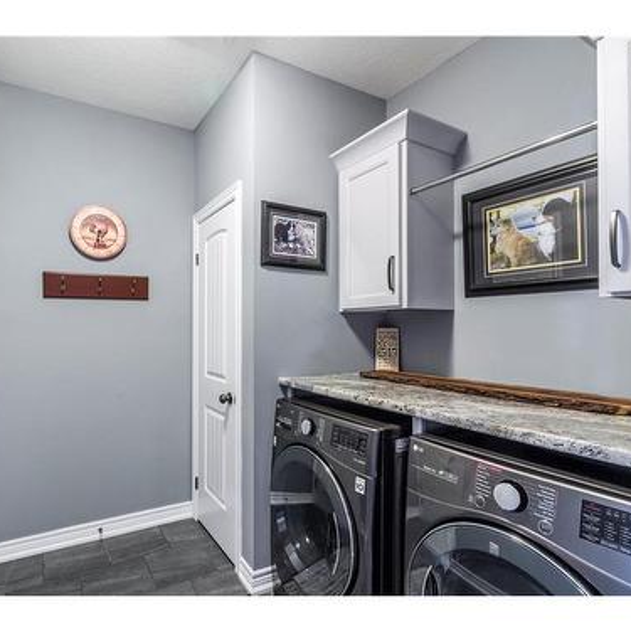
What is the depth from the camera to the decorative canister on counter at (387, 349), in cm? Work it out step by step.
Edges: (388, 326), (387, 371)
Actual size across the view ≈ 24.8 cm
Apparent size = √((388 − 387)² + (371 − 326)²) = 45 px
Focal length ≈ 370 px
Depth = focal length × actual size ÷ apparent size = 370 × 24.8 ÷ 45 = 203.9 cm
